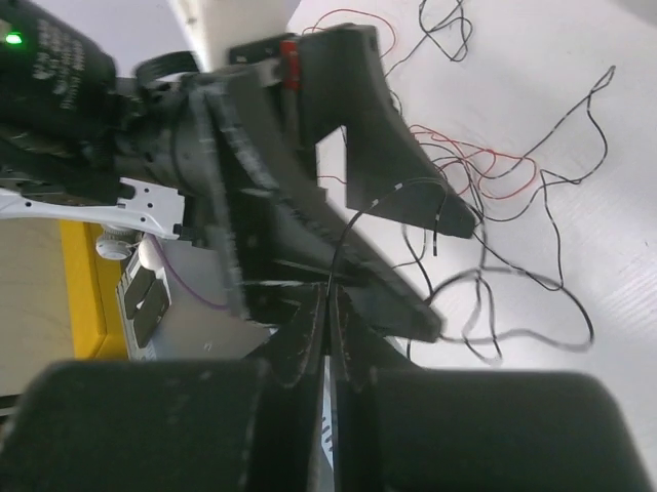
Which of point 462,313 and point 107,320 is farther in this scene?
point 107,320

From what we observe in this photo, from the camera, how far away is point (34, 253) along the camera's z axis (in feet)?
7.967

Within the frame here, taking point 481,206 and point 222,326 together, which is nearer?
point 481,206

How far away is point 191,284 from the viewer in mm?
745

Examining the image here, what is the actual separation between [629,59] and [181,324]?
739mm

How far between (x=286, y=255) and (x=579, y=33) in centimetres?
35.0

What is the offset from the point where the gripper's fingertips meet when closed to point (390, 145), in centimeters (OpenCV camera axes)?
(3.1, -7.0, 6.0)

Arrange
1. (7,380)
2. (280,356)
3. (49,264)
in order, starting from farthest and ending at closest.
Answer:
(49,264), (7,380), (280,356)

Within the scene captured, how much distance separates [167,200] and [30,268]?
2.518 meters

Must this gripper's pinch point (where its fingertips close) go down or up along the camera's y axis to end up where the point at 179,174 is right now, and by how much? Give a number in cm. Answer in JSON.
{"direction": "up", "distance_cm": 5.0}

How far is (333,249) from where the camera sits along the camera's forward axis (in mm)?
147

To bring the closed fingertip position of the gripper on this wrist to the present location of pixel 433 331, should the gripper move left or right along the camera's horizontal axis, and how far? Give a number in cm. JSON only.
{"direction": "right", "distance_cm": 3.9}

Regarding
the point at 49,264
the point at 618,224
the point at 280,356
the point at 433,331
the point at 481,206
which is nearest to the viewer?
the point at 280,356

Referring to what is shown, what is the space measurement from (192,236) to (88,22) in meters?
0.377

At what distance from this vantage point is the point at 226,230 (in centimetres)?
14.3

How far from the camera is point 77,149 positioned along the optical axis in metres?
0.176

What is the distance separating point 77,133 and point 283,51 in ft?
0.302

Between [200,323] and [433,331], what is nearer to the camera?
[433,331]

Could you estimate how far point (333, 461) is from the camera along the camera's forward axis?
0.230 feet

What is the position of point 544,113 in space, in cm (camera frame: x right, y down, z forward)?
(18.7, -11.8, 35.8)

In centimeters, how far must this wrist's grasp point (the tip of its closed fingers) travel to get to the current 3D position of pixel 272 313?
3.1

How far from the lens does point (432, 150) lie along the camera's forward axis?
429mm

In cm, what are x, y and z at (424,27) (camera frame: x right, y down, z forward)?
(10.3, -24.7, 45.5)

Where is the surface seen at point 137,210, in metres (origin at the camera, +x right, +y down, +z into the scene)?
(-0.220, -0.040, 0.450)

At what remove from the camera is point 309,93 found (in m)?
0.183

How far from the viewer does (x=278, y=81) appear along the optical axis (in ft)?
0.560

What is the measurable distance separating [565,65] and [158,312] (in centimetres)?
78.8
